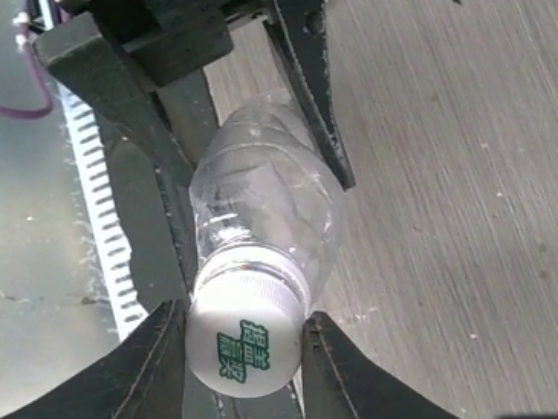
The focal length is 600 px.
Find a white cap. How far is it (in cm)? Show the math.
Pixel: (249, 305)
Opposite edges: (236, 397), (257, 248)
Span in the image = sqrt((257 - 236)**2 + (397 - 248)**2) = 150 px
Actual span ~ 3.8 cm
Distance = focal length * actual span / span in the image = 600 * 3.8 / 150 = 15.2 cm
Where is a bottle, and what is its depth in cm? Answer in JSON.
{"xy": [257, 190], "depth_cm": 19.6}
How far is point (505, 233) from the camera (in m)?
0.390
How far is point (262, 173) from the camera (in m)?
0.204
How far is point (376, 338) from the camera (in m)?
0.412
